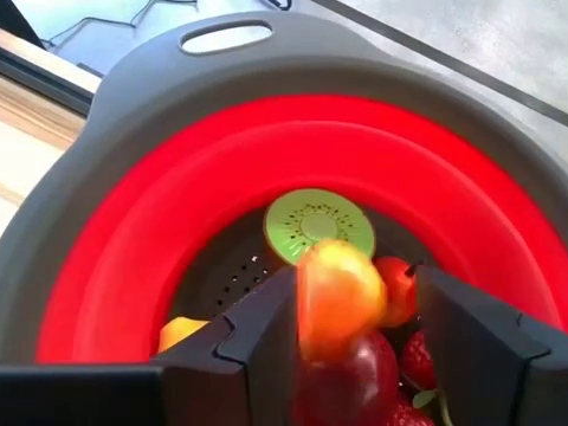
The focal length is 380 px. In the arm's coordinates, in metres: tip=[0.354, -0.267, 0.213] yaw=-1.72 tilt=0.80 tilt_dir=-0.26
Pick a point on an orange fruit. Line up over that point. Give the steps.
Orange fruit: at (337, 295)
Going straight down, the gripper lands at: (357, 289)
Offset right in the picture ≈ -0.006 m
Offset up in the picture ≈ -0.002 m
Picture right, in the arm's axes = (cos(yaw), sin(yaw)) = (cos(-1.72), sin(-1.72)) = (-0.149, -0.989)
Picture up, in the arm's axes = (-sin(yaw), cos(yaw)) = (0.989, -0.149)
Move = offset right × picture right + offset up × picture up = -0.006 × (-0.149, -0.989) + (-0.002) × (0.989, -0.149) = (-0.001, 0.006) m
Target = tip + move = (0.354, -0.267) + (-0.001, 0.006) = (0.353, -0.261) m
Length of the move = √((-0.001)² + 0.006²) = 0.006 m
Lined up before the move (within 0.02 m)? 0.006 < 0.02, so yes
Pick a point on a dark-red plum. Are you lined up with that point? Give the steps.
Dark-red plum: at (354, 369)
Going straight down, the gripper lands at: (357, 289)
Offset right in the picture ≈ 0.002 m
Offset up in the picture ≈ -0.022 m
Picture right, in the arm's axes = (cos(yaw), sin(yaw)) = (cos(-1.72), sin(-1.72)) = (-0.149, -0.989)
Picture up, in the arm's axes = (-sin(yaw), cos(yaw)) = (0.989, -0.149)
Move = offset right × picture right + offset up × picture up = 0.002 × (-0.149, -0.989) + (-0.022) × (0.989, -0.149) = (-0.022, 0.001) m
Target = tip + move = (0.354, -0.267) + (-0.022, 0.001) = (0.332, -0.266) m
Length of the move = √((-0.022)² + 0.001²) = 0.022 m
Lined up (within 0.02 m)? 0.022 ≥ 0.02, so no
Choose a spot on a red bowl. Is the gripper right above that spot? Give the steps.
Red bowl: at (154, 213)
Going straight down, the gripper lands at: (357, 289)
Offset right in the picture ≈ -0.072 m
Offset up in the picture ≈ 0.031 m
Picture right, in the arm's axes = (cos(yaw), sin(yaw)) = (cos(-1.72), sin(-1.72)) = (-0.149, -0.989)
Picture up, in the arm's axes = (-sin(yaw), cos(yaw)) = (0.989, -0.149)
Move = offset right × picture right + offset up × picture up = -0.072 × (-0.149, -0.989) + 0.031 × (0.989, -0.149) = (0.041, 0.067) m
Target = tip + move = (0.354, -0.267) + (0.041, 0.067) = (0.395, -0.200) m
Length of the move = √(0.041² + 0.067²) = 0.079 m
Lined up (within 0.02 m)? 0.079 ≥ 0.02, so no
